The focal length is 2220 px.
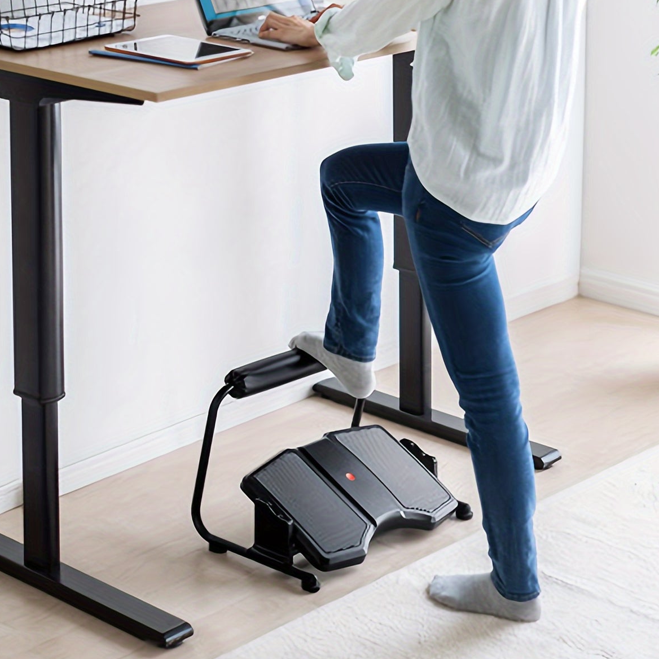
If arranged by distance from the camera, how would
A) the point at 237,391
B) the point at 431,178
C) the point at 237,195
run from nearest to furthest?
the point at 431,178, the point at 237,391, the point at 237,195

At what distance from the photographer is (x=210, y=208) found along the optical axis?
503 cm

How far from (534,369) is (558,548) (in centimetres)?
165

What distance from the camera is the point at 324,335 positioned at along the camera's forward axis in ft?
14.4

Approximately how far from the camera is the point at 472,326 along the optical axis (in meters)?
3.63

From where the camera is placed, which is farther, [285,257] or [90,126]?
[285,257]

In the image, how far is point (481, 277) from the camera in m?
3.63

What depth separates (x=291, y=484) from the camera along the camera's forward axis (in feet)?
14.4

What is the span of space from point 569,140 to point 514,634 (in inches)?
121

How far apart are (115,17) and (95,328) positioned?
80cm

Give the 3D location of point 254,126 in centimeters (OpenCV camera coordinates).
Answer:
(-17, -47, 510)

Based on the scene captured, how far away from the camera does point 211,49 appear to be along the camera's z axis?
377 cm

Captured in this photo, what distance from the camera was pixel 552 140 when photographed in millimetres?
3535

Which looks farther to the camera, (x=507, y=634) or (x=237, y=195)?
(x=237, y=195)

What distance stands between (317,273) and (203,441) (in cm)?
130

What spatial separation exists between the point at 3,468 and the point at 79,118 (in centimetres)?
76

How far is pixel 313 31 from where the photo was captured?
12.7ft

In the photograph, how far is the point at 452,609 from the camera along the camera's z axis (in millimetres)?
4006

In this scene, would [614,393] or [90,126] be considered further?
[614,393]

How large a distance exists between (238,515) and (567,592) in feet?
2.78

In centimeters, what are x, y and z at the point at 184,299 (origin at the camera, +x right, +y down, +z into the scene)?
(-33, -7, 505)

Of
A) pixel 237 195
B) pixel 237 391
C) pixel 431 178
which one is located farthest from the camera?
pixel 237 195

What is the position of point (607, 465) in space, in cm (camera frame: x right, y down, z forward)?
(63, 31, 501)
